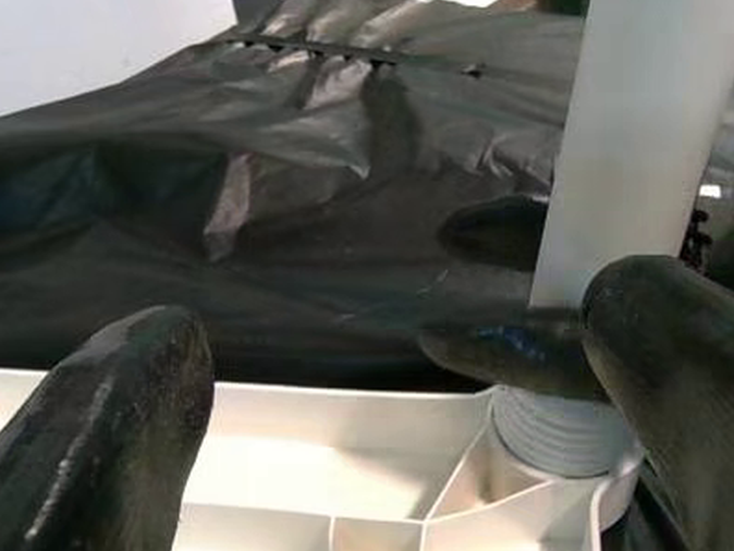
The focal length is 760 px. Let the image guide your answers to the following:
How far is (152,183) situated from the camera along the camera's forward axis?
0.382 m

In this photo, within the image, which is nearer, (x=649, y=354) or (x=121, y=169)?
(x=649, y=354)

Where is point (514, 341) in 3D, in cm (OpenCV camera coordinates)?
(3.9, 1.7, 20.4)

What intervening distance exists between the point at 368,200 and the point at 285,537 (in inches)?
7.42

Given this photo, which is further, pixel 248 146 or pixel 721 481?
pixel 248 146

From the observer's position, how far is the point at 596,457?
206 mm

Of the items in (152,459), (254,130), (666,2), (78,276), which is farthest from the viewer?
(254,130)

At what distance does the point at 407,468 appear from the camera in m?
0.238

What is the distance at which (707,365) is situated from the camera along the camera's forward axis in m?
0.076

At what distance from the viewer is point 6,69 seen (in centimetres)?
52.4

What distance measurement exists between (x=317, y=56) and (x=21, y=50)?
0.221 m

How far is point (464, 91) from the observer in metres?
0.440

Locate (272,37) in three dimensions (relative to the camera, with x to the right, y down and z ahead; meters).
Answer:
(-0.072, -0.179, 0.554)

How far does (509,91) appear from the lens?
433 millimetres

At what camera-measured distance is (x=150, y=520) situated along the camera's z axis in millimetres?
74

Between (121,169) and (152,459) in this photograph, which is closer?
(152,459)

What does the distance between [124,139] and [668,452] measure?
366 mm

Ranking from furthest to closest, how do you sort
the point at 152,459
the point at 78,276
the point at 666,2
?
the point at 78,276 → the point at 666,2 → the point at 152,459

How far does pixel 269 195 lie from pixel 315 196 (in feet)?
0.077

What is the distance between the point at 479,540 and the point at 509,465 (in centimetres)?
2.3

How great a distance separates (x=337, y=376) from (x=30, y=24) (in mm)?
412

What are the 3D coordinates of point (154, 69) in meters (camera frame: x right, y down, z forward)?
(-0.148, -0.143, 0.507)

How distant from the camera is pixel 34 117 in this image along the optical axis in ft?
1.384
